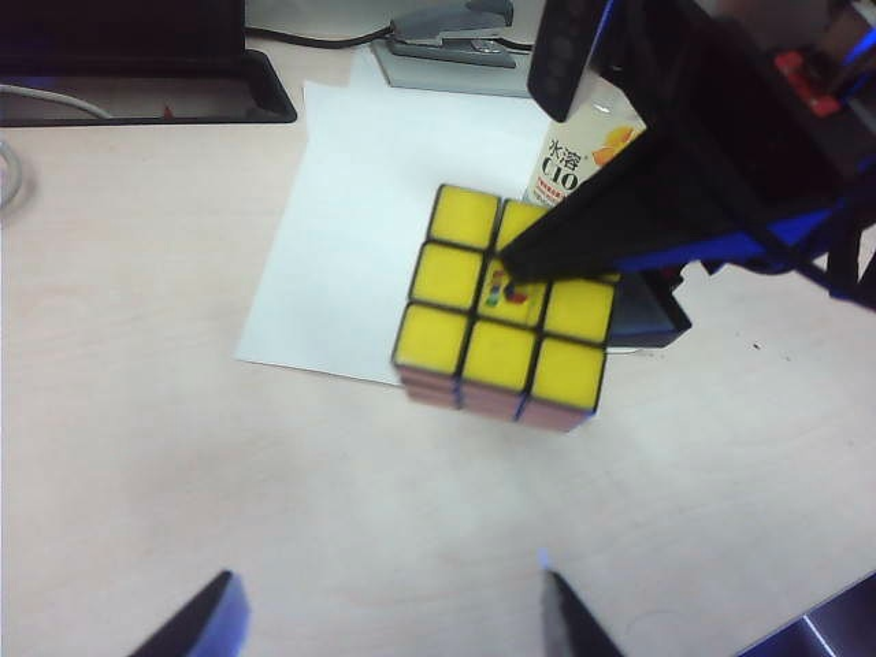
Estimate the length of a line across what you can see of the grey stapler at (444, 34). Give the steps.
True span ≈ 11.5 cm
Endpoints: (390, 34), (501, 34)
Apparent span = 501 − 390 = 111 px
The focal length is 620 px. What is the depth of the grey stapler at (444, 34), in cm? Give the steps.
Distance = focal length × true span ÷ apparent span = 620 × 11.5 ÷ 111 = 64.2 cm
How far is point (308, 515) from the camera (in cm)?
28.6
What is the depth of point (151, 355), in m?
0.323
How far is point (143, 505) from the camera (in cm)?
27.2
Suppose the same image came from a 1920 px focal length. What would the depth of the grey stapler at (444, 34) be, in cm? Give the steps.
Distance = focal length × true span ÷ apparent span = 1920 × 11.5 ÷ 111 = 198.9 cm
